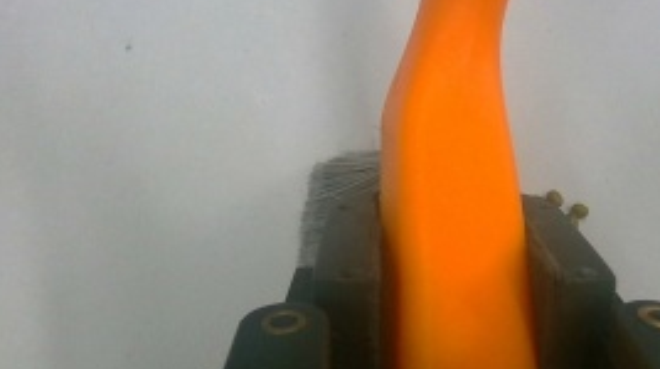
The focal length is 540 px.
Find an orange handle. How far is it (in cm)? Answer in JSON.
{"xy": [459, 321], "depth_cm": 8.2}
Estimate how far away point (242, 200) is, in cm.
15.0
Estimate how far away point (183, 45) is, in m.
0.16
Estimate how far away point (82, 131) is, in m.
0.15
